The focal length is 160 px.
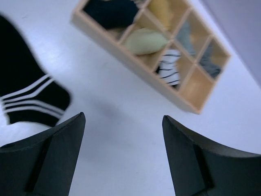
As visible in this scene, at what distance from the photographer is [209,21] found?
0.394 metres

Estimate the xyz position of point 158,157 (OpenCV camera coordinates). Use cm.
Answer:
(7.0, 14.2, 38.7)

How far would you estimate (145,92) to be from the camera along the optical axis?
349 millimetres

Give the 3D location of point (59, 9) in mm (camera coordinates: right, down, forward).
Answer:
(-117, -149, 261)

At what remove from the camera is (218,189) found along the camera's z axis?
0.198 ft

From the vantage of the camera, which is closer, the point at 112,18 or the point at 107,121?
the point at 112,18

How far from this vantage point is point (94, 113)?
30.8 centimetres

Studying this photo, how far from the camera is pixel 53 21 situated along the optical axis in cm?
26.1

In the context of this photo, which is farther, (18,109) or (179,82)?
(179,82)

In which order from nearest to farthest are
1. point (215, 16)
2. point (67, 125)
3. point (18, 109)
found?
point (67, 125) → point (18, 109) → point (215, 16)

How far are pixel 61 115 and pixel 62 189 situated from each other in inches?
7.88

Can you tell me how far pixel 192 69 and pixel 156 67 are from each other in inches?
3.19

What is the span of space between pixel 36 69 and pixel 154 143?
0.286 m

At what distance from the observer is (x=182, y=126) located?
0.112 meters

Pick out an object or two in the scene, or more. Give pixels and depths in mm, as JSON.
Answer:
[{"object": "wooden box", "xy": [134, 70], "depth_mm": 317}]

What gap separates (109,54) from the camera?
30.5cm

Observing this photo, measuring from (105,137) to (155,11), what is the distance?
10.44 inches

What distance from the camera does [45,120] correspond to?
27.3 cm
